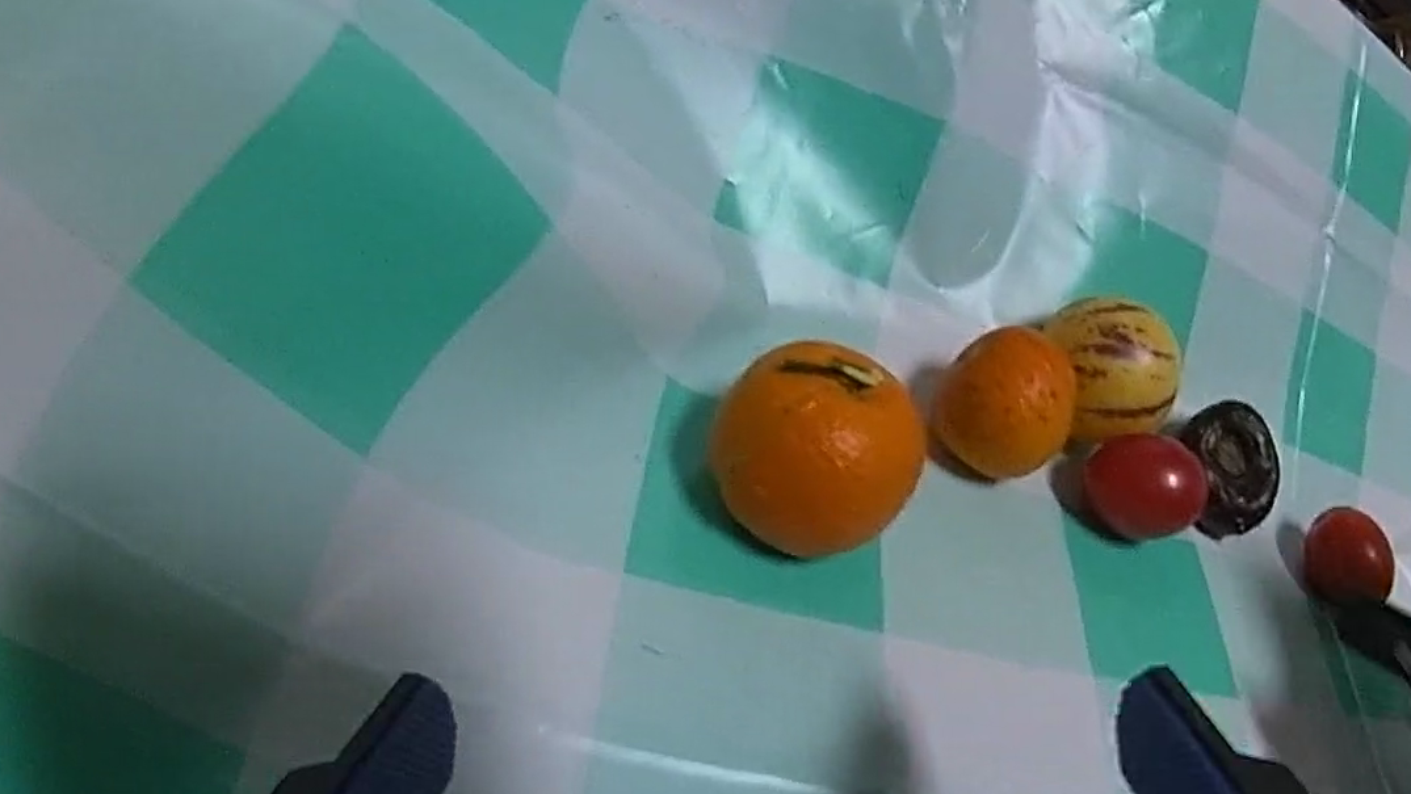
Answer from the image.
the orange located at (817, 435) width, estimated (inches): 1.6
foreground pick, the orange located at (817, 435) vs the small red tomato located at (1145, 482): orange
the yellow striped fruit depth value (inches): 8.2
